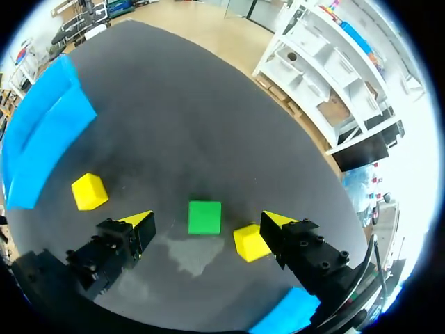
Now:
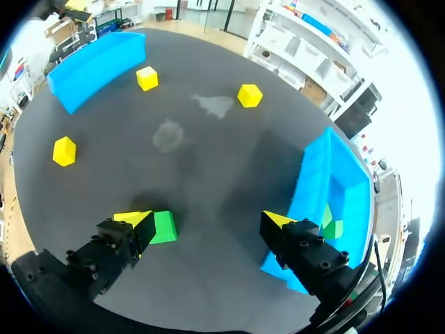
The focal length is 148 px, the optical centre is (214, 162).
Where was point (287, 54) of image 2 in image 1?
[316, 62]
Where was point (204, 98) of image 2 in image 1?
[174, 243]
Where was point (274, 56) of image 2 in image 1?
[302, 59]
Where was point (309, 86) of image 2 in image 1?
[333, 101]
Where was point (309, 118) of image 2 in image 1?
[327, 232]
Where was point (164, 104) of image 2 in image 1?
hidden
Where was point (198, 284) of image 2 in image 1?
out of view
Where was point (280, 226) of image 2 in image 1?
on the gripper
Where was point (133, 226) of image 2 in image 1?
on the gripper
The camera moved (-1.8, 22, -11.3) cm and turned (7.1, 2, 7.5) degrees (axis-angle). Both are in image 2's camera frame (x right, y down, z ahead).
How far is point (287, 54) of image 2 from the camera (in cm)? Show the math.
Match in image 1: (316, 62)
Lens distortion: too large to triangulate
Depth ≈ 91.0 cm
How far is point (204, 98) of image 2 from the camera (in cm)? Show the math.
Match in image 1: (174, 243)
Lens distortion: too large to triangulate
Depth ≈ 23.8 cm
